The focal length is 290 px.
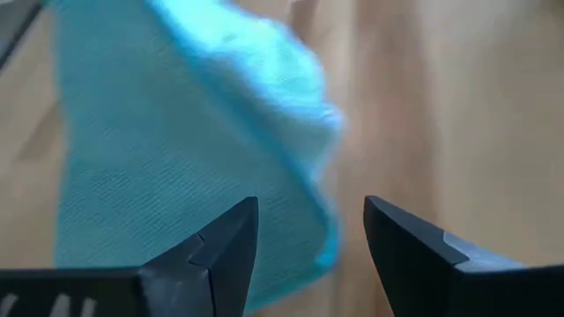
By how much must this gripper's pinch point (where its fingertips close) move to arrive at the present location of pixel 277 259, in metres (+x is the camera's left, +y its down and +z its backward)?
(0.014, 0.023, -0.010)

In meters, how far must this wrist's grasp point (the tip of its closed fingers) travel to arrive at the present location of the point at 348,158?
0.044

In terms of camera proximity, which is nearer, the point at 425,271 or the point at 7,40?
the point at 425,271

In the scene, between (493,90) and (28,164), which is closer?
(493,90)

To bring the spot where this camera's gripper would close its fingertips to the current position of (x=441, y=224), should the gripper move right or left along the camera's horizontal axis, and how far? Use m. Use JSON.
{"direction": "right", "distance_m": 0.054}

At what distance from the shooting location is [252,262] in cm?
9.5

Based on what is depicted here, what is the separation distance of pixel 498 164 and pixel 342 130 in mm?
70

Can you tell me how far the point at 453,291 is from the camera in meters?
0.058

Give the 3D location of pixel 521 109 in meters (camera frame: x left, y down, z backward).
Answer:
(-0.106, -0.023, -0.127)

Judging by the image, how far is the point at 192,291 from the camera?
0.050 m

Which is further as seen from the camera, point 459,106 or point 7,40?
point 7,40

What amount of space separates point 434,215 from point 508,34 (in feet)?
0.342

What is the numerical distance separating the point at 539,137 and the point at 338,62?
0.103 m

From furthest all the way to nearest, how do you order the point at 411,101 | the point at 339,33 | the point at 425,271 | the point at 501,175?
the point at 339,33
the point at 411,101
the point at 501,175
the point at 425,271

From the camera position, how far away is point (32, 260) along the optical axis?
17.6cm

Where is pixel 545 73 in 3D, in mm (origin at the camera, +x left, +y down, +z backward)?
(-120, -40, -131)

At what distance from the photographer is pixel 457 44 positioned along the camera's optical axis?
0.151 m

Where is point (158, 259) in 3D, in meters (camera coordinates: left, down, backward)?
(0.028, 0.022, -0.062)

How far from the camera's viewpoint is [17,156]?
227mm

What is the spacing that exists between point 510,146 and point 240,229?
121mm

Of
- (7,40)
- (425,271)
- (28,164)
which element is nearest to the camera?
(425,271)

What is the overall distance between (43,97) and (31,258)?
0.153 meters

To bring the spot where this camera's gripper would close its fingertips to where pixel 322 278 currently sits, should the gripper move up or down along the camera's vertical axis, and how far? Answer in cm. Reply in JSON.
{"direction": "down", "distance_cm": 3.3}

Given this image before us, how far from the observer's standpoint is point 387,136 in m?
0.141

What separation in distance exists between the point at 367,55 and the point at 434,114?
0.054 m

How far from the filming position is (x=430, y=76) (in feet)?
0.485

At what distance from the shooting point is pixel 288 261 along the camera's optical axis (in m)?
0.119
